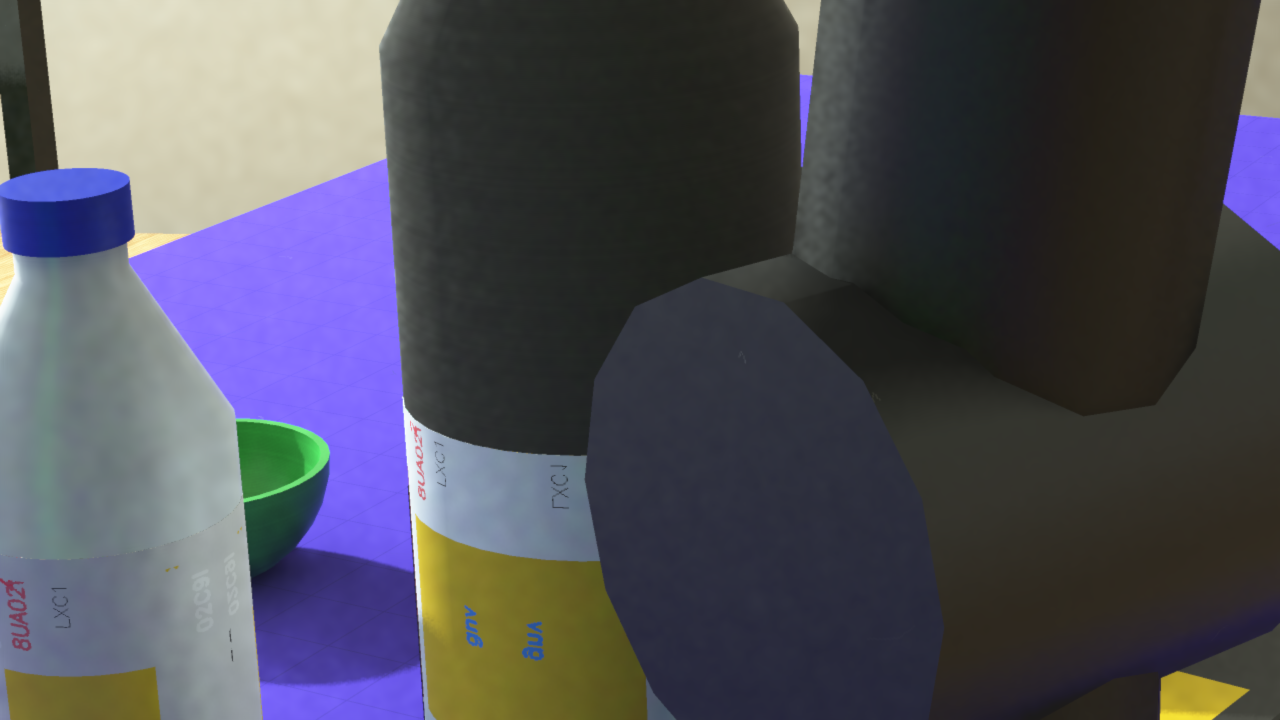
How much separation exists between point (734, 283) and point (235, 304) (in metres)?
0.757

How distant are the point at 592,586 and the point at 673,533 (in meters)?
0.071

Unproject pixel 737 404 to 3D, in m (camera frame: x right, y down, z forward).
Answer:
(0.017, 0.008, 0.485)

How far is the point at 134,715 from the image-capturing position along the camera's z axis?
643mm

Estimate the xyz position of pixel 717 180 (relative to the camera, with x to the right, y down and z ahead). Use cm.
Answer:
(1.5, -3.6, 55.8)

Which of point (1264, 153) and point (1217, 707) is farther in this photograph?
point (1264, 153)

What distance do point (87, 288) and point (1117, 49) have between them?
0.908 feet

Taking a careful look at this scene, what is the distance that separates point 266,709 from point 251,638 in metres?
0.157

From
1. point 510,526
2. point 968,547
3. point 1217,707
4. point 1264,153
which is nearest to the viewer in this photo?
point 968,547

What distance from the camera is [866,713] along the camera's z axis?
1.560ft

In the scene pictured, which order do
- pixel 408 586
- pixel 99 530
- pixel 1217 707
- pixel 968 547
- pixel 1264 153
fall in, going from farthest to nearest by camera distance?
pixel 1264 153
pixel 408 586
pixel 1217 707
pixel 99 530
pixel 968 547

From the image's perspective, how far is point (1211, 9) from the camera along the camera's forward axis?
0.450 m

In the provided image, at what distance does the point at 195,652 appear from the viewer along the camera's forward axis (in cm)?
64.7

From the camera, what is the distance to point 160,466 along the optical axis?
2.067 ft

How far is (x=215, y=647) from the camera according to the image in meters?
0.652

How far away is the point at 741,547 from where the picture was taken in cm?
49.3

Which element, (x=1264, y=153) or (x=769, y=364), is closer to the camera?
(x=769, y=364)

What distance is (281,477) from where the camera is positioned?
947 millimetres

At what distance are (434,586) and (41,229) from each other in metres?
0.122

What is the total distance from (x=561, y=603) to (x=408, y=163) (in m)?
0.096

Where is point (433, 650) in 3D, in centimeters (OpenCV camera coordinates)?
(-4.5, 6.3, 60.8)

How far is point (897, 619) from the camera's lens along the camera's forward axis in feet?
1.519
